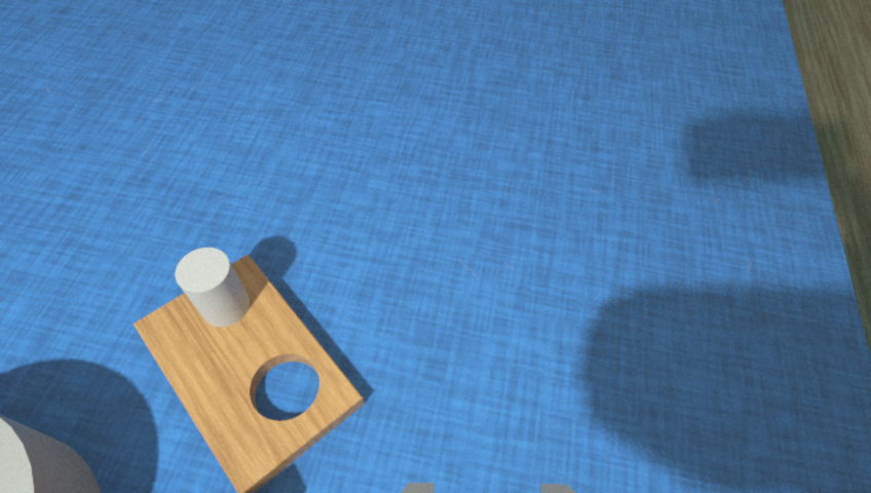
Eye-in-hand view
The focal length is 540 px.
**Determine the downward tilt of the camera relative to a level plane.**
57 degrees

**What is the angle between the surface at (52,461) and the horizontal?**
90 degrees

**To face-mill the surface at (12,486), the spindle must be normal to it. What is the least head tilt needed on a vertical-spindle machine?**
0 degrees

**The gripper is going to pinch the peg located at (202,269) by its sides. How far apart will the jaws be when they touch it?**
1 inch

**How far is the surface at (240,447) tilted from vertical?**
90 degrees

